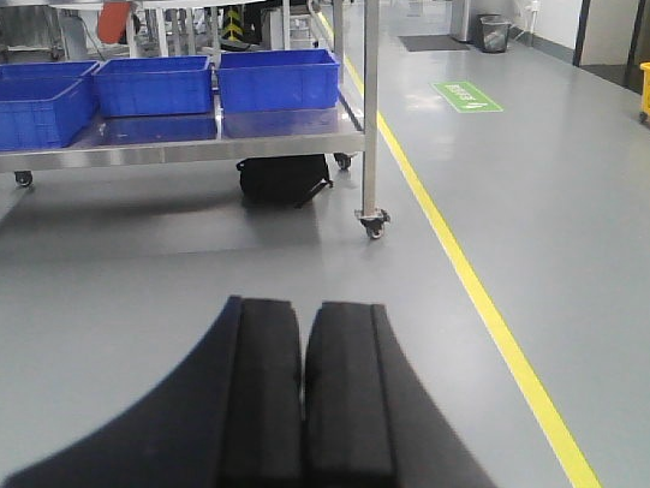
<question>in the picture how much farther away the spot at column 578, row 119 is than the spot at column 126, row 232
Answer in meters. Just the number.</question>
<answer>1.2</answer>
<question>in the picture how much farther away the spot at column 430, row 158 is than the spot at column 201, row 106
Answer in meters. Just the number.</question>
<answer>0.6</answer>
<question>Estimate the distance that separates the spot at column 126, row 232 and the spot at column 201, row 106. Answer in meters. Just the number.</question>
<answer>0.5</answer>
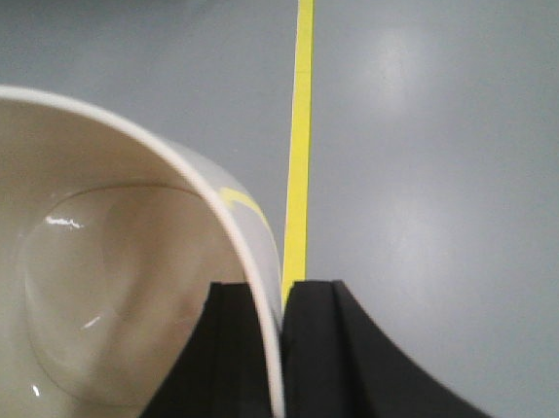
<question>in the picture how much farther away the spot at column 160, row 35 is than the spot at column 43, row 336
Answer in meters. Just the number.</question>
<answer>1.6</answer>
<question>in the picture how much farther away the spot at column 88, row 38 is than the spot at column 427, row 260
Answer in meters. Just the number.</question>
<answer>0.6</answer>
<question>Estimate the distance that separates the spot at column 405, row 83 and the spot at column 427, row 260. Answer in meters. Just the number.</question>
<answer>0.7</answer>
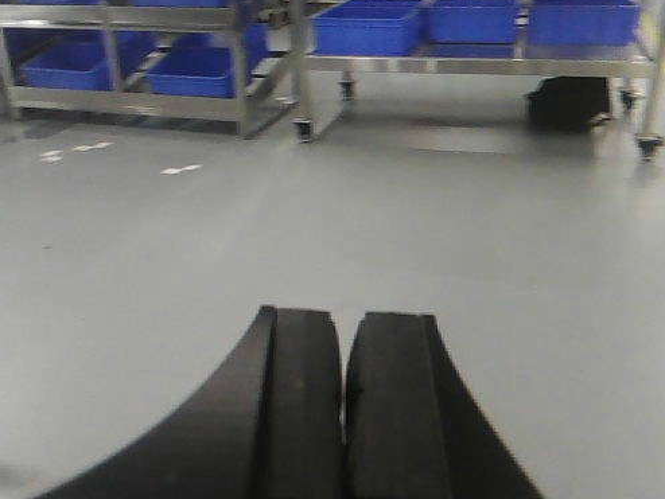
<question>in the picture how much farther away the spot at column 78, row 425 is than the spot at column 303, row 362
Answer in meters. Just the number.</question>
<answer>1.3</answer>
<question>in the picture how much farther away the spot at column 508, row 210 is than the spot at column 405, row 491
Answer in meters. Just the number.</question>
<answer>2.2</answer>
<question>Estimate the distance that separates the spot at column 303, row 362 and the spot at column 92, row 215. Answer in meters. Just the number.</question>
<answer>2.4</answer>
